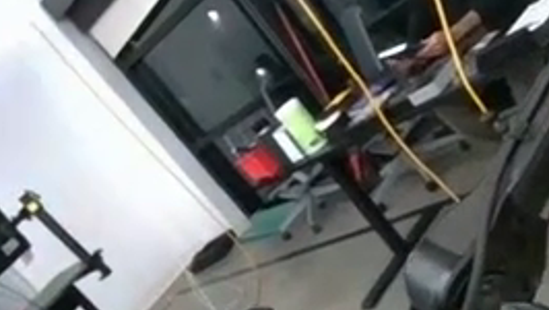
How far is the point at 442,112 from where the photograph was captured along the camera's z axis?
7.841 ft

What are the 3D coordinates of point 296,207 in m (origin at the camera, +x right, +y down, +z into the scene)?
(0.188, 0.447, 5.586)

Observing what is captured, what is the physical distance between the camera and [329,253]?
4.386m

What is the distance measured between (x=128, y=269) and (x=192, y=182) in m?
0.863

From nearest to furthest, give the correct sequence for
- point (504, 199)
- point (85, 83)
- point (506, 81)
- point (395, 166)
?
1. point (504, 199)
2. point (506, 81)
3. point (395, 166)
4. point (85, 83)

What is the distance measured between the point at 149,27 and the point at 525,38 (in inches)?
132.85

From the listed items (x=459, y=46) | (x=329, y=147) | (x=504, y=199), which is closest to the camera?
(x=504, y=199)

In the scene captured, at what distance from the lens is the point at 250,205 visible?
596.6cm

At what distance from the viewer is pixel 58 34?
5.084 m

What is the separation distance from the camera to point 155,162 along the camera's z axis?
17.338 feet

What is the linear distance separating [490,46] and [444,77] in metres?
0.189

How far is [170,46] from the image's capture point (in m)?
4.929

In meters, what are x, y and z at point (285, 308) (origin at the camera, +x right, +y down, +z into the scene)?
(0.073, 0.955, 4.079)

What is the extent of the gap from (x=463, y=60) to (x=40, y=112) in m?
3.515

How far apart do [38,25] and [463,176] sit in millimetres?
3217

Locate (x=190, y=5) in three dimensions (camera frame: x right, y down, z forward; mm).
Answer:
(-556, -1003, 4713)

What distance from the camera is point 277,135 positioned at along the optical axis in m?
2.971

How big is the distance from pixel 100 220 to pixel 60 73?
3.631 ft

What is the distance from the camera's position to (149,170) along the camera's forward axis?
5.240 meters

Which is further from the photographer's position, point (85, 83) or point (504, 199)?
point (85, 83)

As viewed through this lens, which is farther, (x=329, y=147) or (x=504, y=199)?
(x=329, y=147)

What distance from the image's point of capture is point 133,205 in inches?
201.16

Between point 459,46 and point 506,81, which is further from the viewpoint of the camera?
point 459,46
